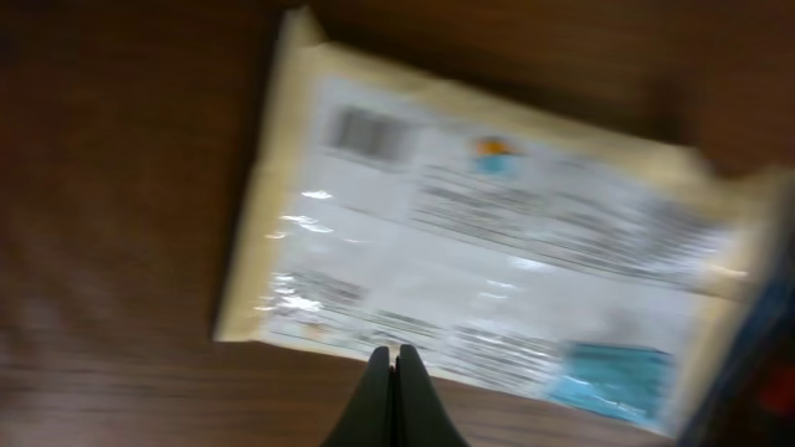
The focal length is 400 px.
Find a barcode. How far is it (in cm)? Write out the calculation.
Location: (368, 137)
Edges: (335, 127), (403, 145)
Span in the image = sqrt((403 - 335)^2 + (145 - 127)^2) = 70 px
Real span: about 3.0 cm
Depth = focal length * real span / span in the image = 400 * 3.0 / 70 = 17.1 cm
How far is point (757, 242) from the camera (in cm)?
19.3
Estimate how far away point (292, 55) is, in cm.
16.3
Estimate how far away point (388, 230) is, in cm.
18.1
